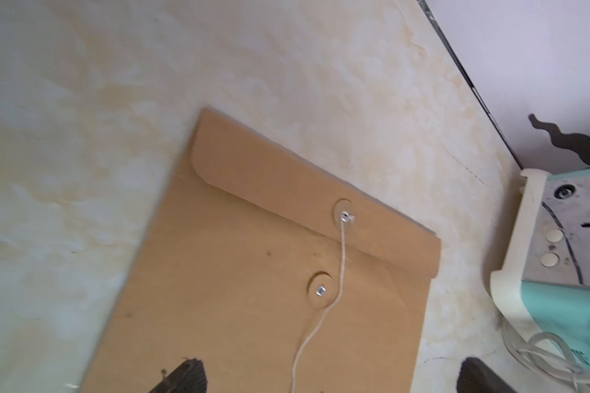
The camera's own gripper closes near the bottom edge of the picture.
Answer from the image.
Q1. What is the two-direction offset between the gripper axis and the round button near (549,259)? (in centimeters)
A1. Right by 21.7 cm, then down by 6.7 cm

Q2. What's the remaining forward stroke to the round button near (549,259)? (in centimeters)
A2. About 16.4 cm

